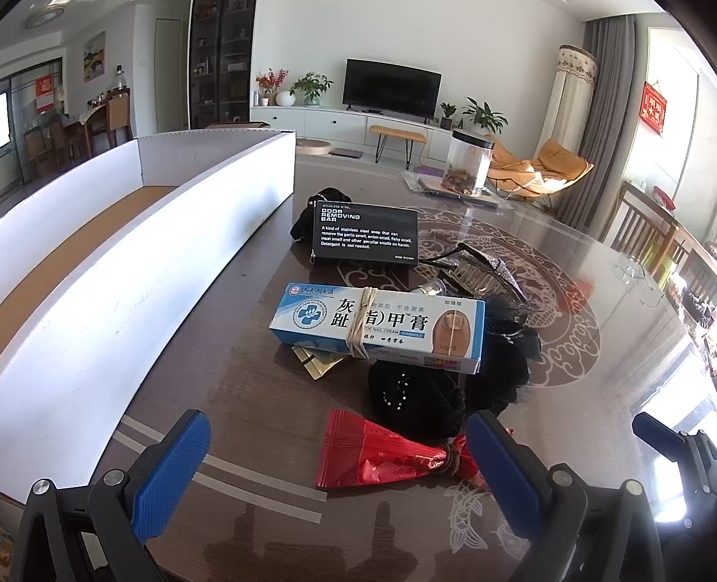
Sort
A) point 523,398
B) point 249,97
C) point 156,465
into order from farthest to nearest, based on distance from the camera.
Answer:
1. point 249,97
2. point 523,398
3. point 156,465

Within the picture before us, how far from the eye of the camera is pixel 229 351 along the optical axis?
0.693 feet

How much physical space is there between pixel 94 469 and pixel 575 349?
445 mm

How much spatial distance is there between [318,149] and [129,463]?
108.12 inches

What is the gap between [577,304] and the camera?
1.142 feet

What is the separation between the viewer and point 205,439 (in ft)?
0.306

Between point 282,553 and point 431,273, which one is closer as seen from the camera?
point 282,553

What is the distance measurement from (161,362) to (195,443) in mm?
141

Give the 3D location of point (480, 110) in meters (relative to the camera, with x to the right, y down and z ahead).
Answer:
(1.164, -1.729, 2.359)

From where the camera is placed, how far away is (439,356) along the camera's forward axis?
170 millimetres

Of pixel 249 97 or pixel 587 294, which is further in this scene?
pixel 249 97

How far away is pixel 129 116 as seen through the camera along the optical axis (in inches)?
109.05

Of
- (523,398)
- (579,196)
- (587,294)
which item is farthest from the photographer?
(579,196)

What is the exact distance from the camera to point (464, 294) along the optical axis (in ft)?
0.863

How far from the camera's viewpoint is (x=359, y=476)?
0.442 ft

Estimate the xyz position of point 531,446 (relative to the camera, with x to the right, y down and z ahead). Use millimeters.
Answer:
(133, 111, 181)

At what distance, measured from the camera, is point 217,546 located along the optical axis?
106 mm

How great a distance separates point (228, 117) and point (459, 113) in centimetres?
238.6

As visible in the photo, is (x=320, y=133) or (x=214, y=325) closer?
(x=214, y=325)

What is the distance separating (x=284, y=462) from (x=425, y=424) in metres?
0.087

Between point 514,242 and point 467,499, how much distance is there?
1.344 ft

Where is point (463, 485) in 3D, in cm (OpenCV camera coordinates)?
(6.9, 12.0, 15.6)

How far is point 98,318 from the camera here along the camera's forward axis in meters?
0.124
